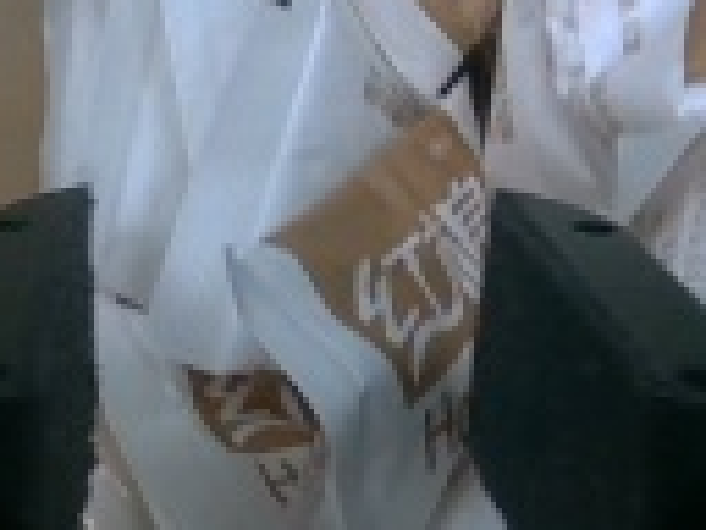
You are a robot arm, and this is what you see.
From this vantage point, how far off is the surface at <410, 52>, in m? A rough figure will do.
About 0.13 m.

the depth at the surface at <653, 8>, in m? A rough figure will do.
About 0.12 m.

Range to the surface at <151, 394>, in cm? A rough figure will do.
About 12 cm.

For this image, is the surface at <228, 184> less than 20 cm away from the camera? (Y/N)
Y.

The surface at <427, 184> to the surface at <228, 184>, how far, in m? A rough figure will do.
About 0.02 m.

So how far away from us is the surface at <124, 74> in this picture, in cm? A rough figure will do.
About 13 cm.

